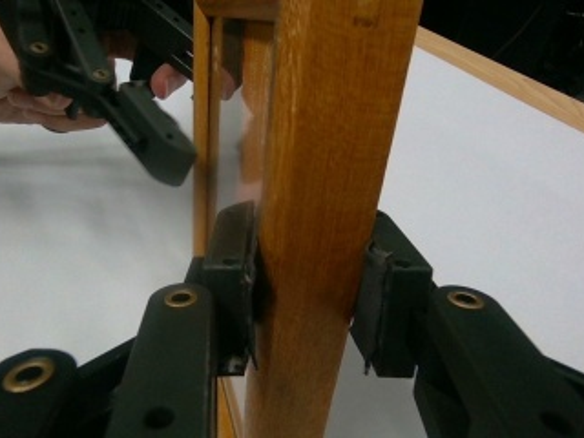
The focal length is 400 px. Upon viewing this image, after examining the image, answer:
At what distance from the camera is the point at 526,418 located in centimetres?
4.9

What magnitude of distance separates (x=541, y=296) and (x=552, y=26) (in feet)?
4.554

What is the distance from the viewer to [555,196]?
0.313 meters

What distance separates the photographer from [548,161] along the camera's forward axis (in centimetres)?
34.3

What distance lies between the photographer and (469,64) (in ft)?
1.598

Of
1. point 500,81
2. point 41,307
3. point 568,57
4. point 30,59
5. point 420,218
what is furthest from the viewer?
point 568,57

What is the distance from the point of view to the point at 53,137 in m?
0.348

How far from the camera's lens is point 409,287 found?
0.075 m

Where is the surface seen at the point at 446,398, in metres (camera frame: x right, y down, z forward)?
(0.026, 0.031, 0.070)

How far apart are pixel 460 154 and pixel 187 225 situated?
23.4 cm

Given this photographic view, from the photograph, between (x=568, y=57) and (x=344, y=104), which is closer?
(x=344, y=104)

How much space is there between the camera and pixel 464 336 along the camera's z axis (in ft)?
0.207

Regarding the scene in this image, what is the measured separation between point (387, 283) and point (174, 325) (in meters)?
0.039

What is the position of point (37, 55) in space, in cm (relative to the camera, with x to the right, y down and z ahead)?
(-9.6, -6.2, 14.1)

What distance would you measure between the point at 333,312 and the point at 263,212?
0.087 ft

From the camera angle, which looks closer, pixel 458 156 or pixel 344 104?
pixel 344 104

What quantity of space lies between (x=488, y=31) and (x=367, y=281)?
5.051 ft

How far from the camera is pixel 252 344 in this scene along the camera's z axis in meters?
0.077

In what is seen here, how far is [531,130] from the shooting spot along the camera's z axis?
14.71 inches

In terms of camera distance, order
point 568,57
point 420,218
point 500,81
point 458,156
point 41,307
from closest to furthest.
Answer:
1. point 41,307
2. point 420,218
3. point 458,156
4. point 500,81
5. point 568,57

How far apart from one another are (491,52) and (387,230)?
1551mm

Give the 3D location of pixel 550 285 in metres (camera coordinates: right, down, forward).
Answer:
(0.158, 0.041, 0.256)
